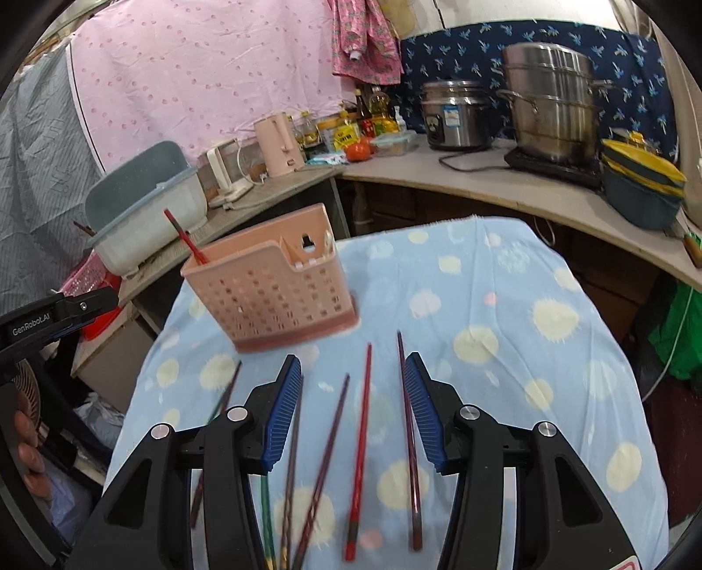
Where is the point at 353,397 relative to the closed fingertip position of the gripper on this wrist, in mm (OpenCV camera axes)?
(-1, 72, 146)

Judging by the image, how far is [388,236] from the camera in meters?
0.475

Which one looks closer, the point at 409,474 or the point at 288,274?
the point at 409,474

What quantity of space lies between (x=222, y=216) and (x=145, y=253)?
273mm

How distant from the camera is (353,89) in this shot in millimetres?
1062

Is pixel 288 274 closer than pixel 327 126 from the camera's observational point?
Yes

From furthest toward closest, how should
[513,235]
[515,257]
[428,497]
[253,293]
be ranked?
[513,235] > [515,257] > [253,293] > [428,497]

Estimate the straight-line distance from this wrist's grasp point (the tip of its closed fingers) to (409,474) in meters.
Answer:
0.148

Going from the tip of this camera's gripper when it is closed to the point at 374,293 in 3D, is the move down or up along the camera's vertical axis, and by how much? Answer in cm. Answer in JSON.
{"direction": "up", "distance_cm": 3.9}

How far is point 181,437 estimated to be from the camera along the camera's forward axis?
65 millimetres

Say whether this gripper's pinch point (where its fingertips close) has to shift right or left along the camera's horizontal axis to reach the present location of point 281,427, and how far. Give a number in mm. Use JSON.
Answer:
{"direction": "left", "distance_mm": 26}

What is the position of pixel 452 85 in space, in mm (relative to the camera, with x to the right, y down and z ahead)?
(323, -684, 650)

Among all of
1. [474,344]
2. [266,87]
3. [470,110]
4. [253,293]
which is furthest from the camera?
[266,87]

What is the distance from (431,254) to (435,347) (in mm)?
175

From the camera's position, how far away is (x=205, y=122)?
770 mm

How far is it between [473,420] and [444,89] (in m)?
0.975

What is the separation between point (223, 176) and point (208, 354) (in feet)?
2.224

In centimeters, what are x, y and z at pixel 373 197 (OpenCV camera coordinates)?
(7.6, -37.1, 99.5)

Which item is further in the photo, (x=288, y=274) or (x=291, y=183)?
(x=291, y=183)

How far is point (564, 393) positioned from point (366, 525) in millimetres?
224

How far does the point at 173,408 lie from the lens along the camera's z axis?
0.307 metres

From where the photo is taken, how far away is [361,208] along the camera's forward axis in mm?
1044

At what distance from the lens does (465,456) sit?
0.061 metres

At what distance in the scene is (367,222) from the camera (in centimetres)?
108.3

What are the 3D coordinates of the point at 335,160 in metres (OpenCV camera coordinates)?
(-0.066, -0.500, 0.923)

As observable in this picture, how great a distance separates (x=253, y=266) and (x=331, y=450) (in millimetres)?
206

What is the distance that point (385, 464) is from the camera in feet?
0.695
